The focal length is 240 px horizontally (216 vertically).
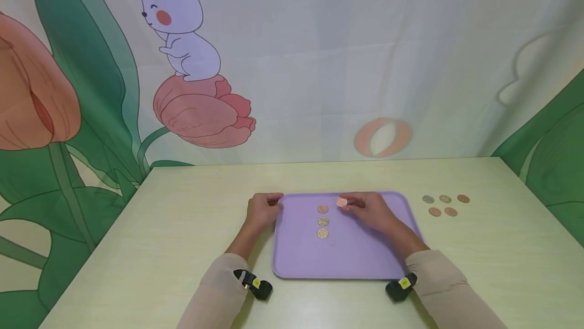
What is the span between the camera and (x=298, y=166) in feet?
2.075

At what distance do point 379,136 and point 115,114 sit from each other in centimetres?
66.4

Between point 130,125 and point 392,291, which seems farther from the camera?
point 130,125

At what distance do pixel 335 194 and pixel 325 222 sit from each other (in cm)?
9.4

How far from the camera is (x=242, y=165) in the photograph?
682mm

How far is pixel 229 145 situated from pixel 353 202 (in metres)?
0.368

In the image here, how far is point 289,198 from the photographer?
0.584 metres

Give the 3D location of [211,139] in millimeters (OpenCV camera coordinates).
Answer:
(-219, -76, 639)

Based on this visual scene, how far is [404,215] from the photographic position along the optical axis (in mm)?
518

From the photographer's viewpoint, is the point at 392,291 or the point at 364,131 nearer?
the point at 392,291

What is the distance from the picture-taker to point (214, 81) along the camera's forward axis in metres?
0.504

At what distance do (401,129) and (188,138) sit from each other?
0.559 meters

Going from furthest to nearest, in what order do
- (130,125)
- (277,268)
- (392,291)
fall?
1. (130,125)
2. (277,268)
3. (392,291)

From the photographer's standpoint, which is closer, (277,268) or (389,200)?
(277,268)

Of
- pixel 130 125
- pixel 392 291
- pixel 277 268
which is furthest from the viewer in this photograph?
pixel 130 125

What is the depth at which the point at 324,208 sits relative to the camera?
0.558 metres

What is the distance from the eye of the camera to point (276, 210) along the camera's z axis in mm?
513

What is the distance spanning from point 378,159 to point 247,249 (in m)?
0.442

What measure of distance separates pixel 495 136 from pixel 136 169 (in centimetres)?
98.0

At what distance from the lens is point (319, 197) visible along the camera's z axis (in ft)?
1.920

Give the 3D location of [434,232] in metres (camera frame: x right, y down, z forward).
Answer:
(0.291, 0.153, 0.481)

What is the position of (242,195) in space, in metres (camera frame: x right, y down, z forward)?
(-0.131, 0.088, 0.628)

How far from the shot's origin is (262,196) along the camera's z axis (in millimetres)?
522
